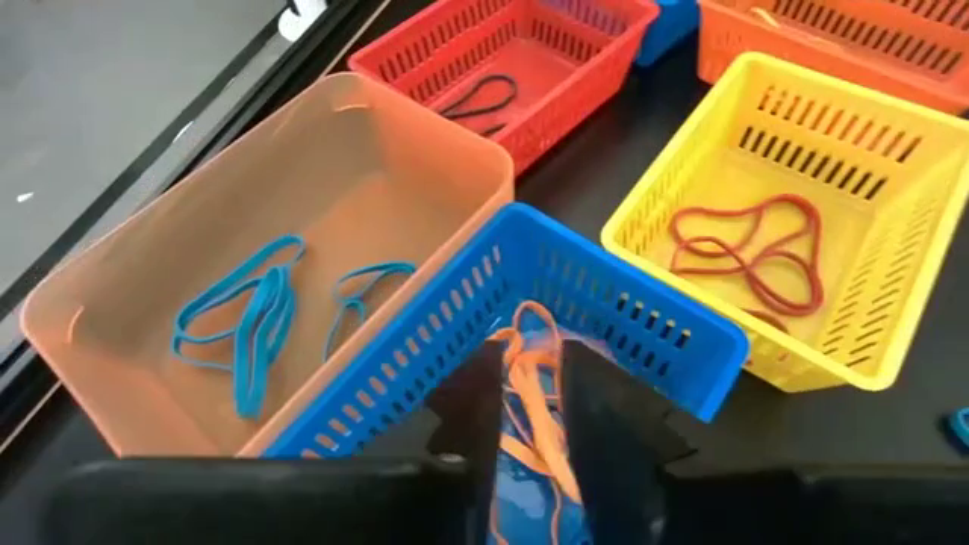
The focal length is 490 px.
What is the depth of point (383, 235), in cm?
28.2
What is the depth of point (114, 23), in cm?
194.5
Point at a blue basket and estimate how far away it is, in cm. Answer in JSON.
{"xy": [526, 259], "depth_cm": 23.0}
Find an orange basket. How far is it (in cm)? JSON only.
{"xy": [385, 196], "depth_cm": 29.6}
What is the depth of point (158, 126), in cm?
161.0
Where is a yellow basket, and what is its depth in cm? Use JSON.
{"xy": [789, 130], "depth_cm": 26.6}
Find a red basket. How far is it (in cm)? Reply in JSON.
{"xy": [560, 44], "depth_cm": 34.3}
